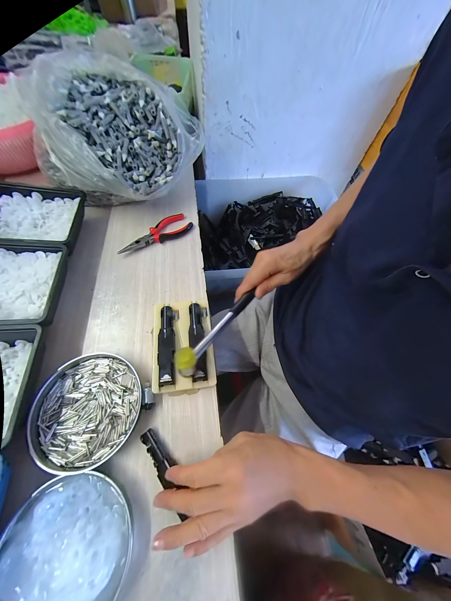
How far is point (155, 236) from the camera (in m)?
0.42
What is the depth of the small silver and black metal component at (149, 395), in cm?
28.5
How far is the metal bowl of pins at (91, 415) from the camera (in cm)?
27.7
